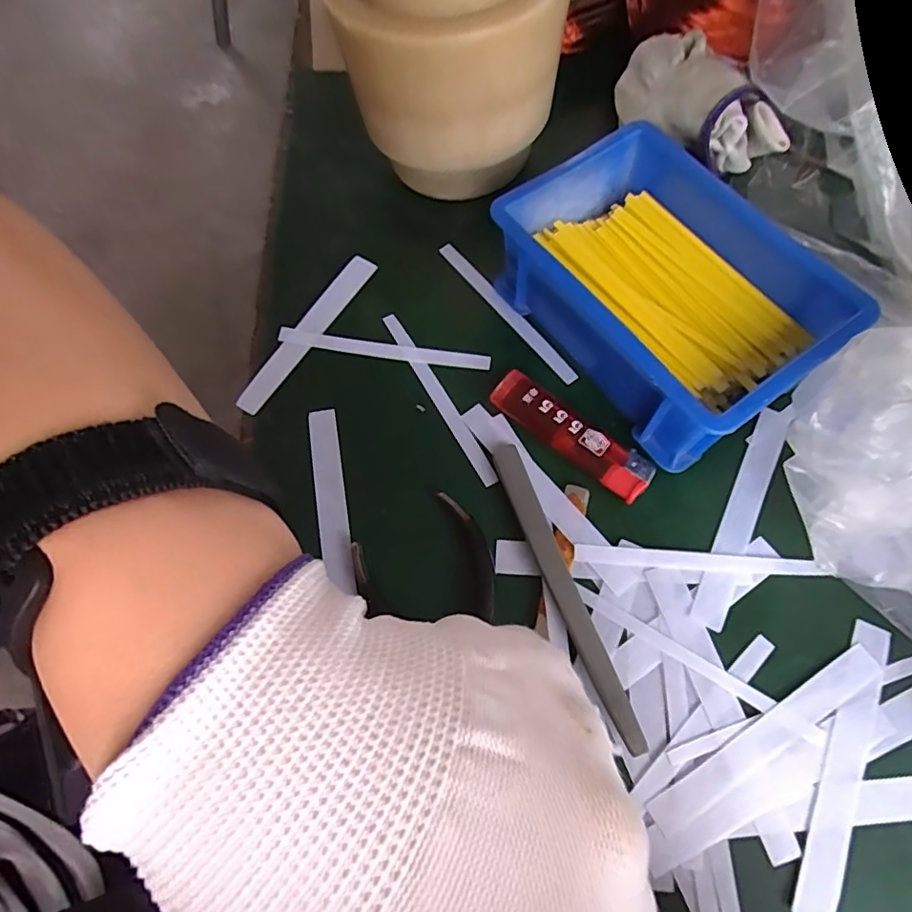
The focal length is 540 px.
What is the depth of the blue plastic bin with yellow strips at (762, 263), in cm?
25.7
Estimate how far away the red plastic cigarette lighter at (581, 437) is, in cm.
25.4
